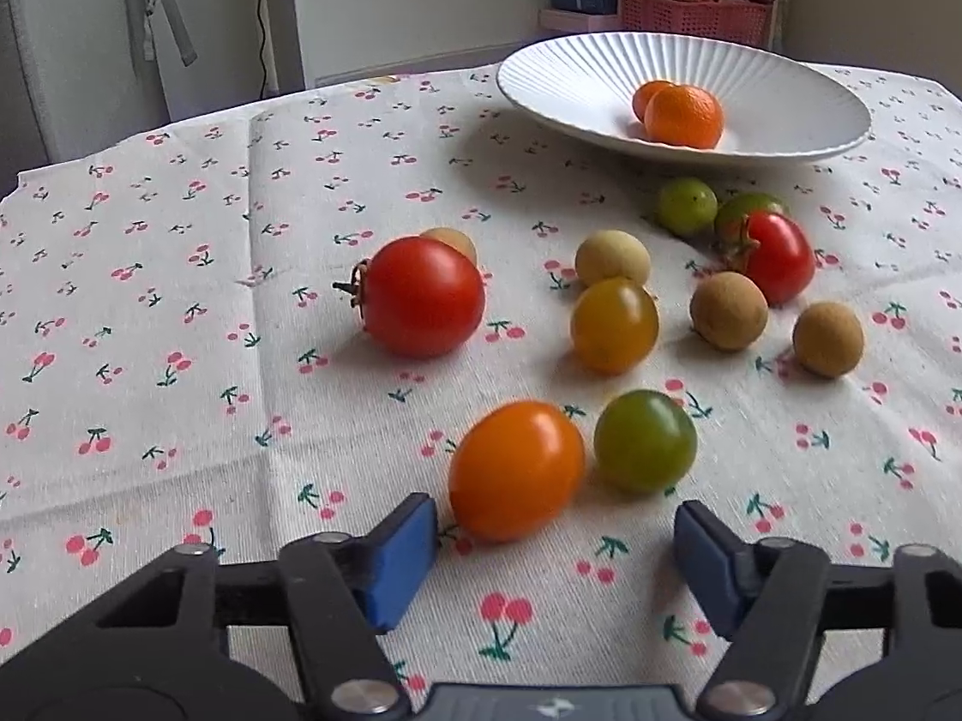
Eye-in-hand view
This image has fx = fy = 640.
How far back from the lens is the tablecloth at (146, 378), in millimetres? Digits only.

198

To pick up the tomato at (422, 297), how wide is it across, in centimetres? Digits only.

4.1

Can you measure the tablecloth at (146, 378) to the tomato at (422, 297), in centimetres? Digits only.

11.1

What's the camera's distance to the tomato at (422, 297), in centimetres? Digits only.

19.2

